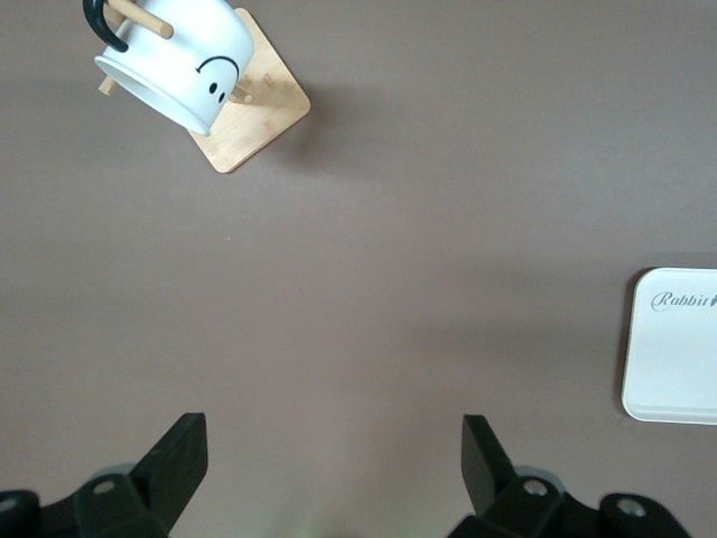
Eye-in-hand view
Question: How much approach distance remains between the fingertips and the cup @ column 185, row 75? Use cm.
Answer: 16.5 cm

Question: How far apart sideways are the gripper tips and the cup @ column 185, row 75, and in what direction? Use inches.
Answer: left: 4.6 in

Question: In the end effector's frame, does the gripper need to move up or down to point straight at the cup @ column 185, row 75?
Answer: up

